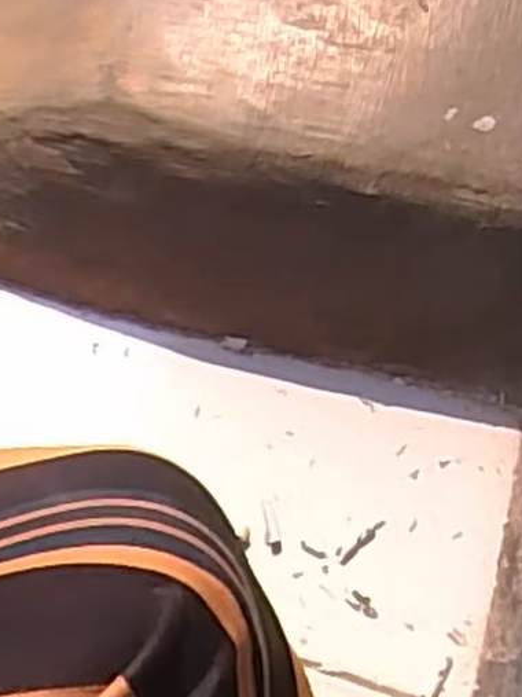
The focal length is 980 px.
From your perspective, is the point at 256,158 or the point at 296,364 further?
the point at 296,364

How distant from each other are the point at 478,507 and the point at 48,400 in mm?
219

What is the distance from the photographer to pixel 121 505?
12.46 inches

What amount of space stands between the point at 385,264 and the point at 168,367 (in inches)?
4.92

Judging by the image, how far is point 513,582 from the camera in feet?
1.501

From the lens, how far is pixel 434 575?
461 millimetres

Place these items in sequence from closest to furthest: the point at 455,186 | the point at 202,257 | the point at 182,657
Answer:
the point at 182,657 < the point at 455,186 < the point at 202,257

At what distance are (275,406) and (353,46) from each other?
0.602ft

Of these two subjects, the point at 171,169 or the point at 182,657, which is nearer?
the point at 182,657

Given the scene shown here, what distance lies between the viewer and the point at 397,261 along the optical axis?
46.4 cm

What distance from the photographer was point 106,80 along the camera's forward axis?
47.6 cm

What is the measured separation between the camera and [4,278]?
0.529 meters

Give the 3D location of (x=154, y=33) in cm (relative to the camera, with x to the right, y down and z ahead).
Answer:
(-5.4, -16.0, 48.5)

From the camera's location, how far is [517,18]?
18.38 inches

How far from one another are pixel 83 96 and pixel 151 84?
0.119ft

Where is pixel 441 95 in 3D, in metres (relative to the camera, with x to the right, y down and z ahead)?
(0.086, -0.120, 0.455)

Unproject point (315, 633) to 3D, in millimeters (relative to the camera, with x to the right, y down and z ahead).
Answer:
(24, 124, 456)

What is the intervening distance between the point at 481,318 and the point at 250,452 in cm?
12.9

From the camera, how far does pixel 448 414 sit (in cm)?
48.9

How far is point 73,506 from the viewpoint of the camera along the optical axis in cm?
31.5

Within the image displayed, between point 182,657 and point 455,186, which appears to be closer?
point 182,657

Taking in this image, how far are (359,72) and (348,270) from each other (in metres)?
0.097

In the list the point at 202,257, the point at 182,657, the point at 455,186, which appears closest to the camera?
the point at 182,657
